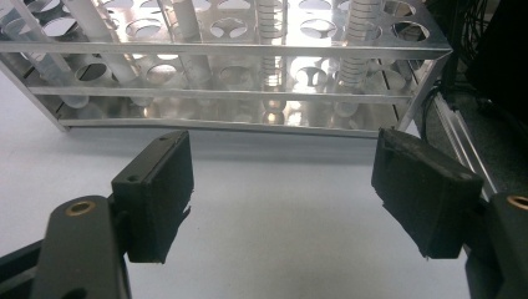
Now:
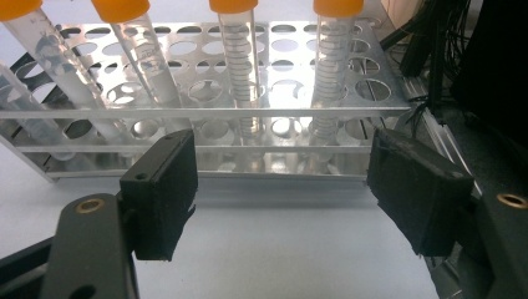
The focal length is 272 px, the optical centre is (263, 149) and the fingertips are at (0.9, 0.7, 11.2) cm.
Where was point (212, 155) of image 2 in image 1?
[229, 102]
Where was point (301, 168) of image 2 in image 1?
[322, 121]
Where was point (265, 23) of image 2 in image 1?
out of view
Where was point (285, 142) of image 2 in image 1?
[309, 90]
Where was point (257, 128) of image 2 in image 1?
[279, 74]
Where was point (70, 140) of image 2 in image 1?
[82, 81]
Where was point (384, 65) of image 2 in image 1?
[420, 8]
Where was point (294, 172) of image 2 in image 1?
[315, 123]
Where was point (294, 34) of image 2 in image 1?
out of view
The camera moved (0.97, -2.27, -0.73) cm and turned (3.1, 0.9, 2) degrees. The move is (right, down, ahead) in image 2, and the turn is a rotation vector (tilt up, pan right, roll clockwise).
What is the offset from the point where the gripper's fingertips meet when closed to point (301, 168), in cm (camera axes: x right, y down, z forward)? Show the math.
In image 1: (322, 121)
Lens distortion: small
With the camera's turn undone = (322, 121) rotated by (-3.1, -0.9, -2) degrees = (317, 134)
Shift in y = 134 - 168 = -34 px
Pixels from centre = 134 - 149 = -15 px
Depth = (focal length * move down - pixels from centre * move ahead) / shift = (272 * (-2.27) - (-15) * (-0.73)) / (-34) = (-617.44 - 10.95) / (-34) = -628.39 / (-34) = 18.5 cm
Right of the camera = (x - centre x) * depth / focal length = (301 - 263) * 18.5 / 272 = 2.6 cm
Down from the camera = (y - centre y) * depth / focal length = (168 - 149) * 18.5 / 272 = 1.3 cm
Offset = (right, down, depth) - fingertips = (2.6, 1.3, 18.5) - (0.9, 0.7, 11.2) = (1.7, 0.6, 7.3) cm
If I closed now, would that point be between the fingertips? no
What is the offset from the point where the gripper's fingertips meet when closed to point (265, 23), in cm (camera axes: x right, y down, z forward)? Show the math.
In image 1: out of view, so can't triangulate
Depth ≈ 20.2 cm
Right of the camera ≈ 0.2 cm
Down from the camera ≈ -9.5 cm
Offset = (right, down, depth) - fingertips = (0.2, -9.5, 20.2) - (0.9, 0.7, 11.2) = (-0.7, -10.2, 9.0) cm
If I closed now, would that point be between the fingertips? no
